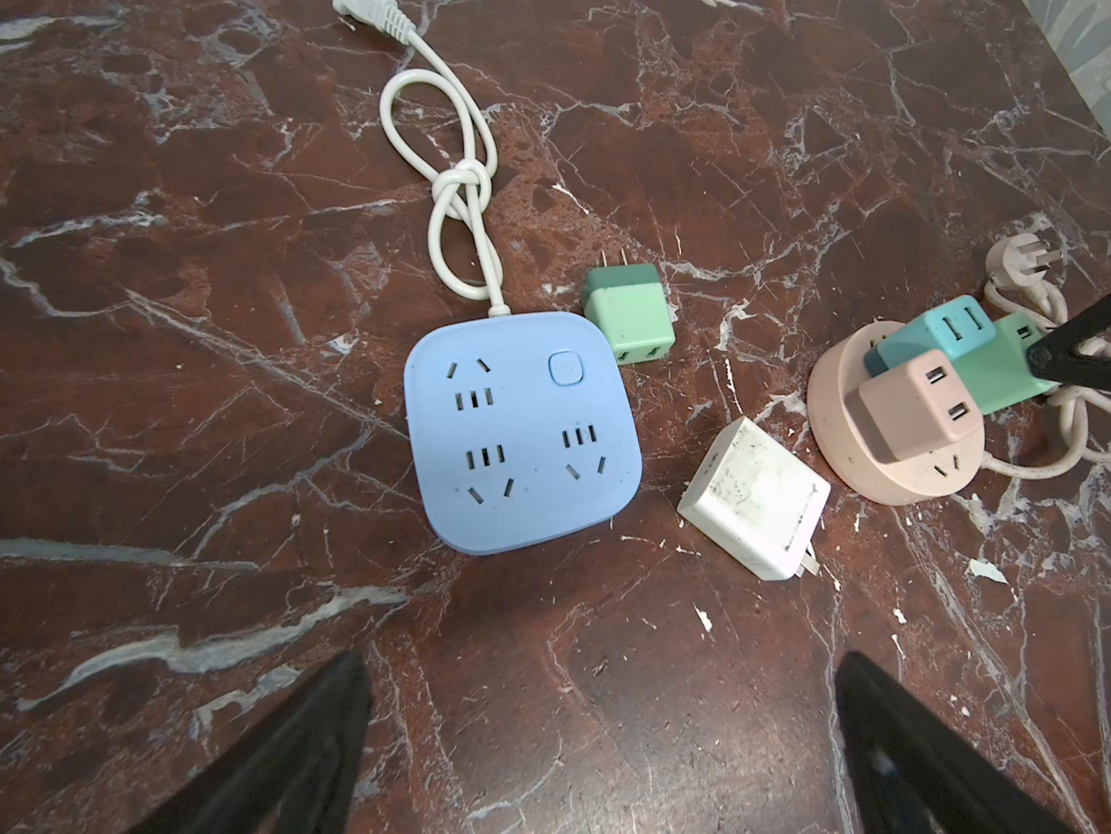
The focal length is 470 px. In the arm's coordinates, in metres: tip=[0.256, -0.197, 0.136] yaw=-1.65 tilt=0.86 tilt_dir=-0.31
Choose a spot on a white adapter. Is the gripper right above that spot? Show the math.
White adapter: at (757, 496)
Going straight down, the gripper lands at: (530, 644)
Gap right in the image ~ 0.102 m
Gap up in the image ~ 0.059 m
Image right, in the arm's axes = (cos(yaw), sin(yaw)) = (cos(-1.65), sin(-1.65)) = (-0.079, -0.997)
Image up, in the arm's axes = (-sin(yaw), cos(yaw)) = (0.997, -0.079)
Move = gap right * image right + gap up * image up = 0.102 * (-0.079, -0.997) + 0.059 * (0.997, -0.079) = (0.051, -0.106) m
New position = tip + move = (0.256, -0.197) + (0.051, -0.106) = (0.307, -0.303) m
Distance to move = sqrt(0.051**2 + (-0.106)**2) = 0.118 m
Lined up (within 0.02 m)? 0.118 >= 0.02, so no
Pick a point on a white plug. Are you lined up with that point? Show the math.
White plug: at (1021, 258)
Going straight down, the gripper lands at: (530, 644)
Gap right in the image ~ 0.342 m
Gap up in the image ~ 0.234 m
Image right, in the arm's axes = (cos(yaw), sin(yaw)) = (cos(-1.65), sin(-1.65)) = (-0.079, -0.997)
Image up, in the arm's axes = (-sin(yaw), cos(yaw)) = (0.997, -0.079)
Move = gap right * image right + gap up * image up = 0.342 * (-0.079, -0.997) + 0.234 * (0.997, -0.079) = (0.206, -0.359) m
New position = tip + move = (0.256, -0.197) + (0.206, -0.359) = (0.462, -0.556) m
Distance to move = sqrt(0.206**2 + (-0.359)**2) = 0.414 m
Lined up (within 0.02 m)? 0.414 >= 0.02, so no
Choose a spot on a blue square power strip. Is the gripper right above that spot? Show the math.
Blue square power strip: at (521, 421)
Going straight down, the gripper lands at: (530, 644)
Gap right in the image ~ -0.012 m
Gap up in the image ~ 0.086 m
Image right, in the arm's axes = (cos(yaw), sin(yaw)) = (cos(-1.65), sin(-1.65)) = (-0.079, -0.997)
Image up, in the arm's axes = (-sin(yaw), cos(yaw)) = (0.997, -0.079)
Move = gap right * image right + gap up * image up = -0.012 * (-0.079, -0.997) + 0.086 * (0.997, -0.079) = (0.087, 0.005) m
New position = tip + move = (0.256, -0.197) + (0.087, 0.005) = (0.343, -0.192) m
Distance to move = sqrt(0.087**2 + 0.005**2) = 0.087 m
Lined up (within 0.02 m)? 0.087 >= 0.02, so no
